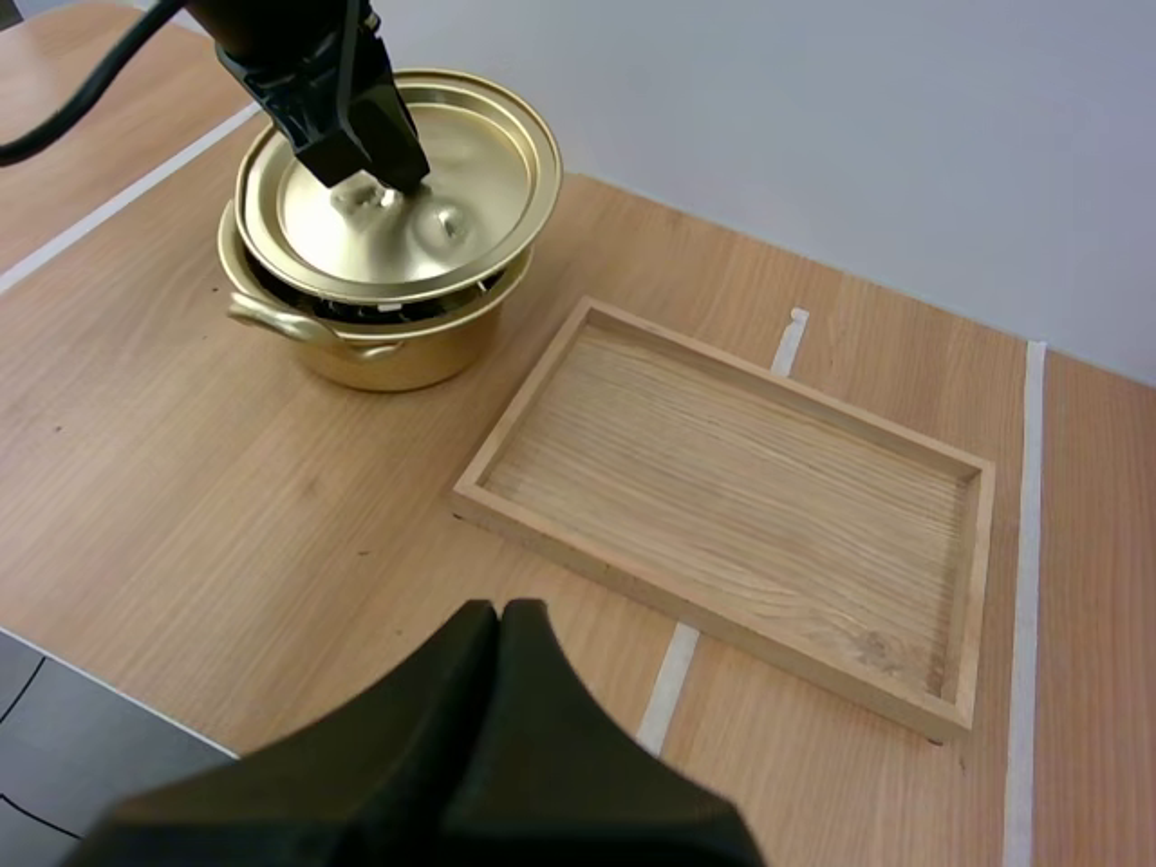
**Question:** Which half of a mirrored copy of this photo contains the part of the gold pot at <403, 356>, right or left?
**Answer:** right

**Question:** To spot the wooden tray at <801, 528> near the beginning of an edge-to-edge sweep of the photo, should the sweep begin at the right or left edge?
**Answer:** right

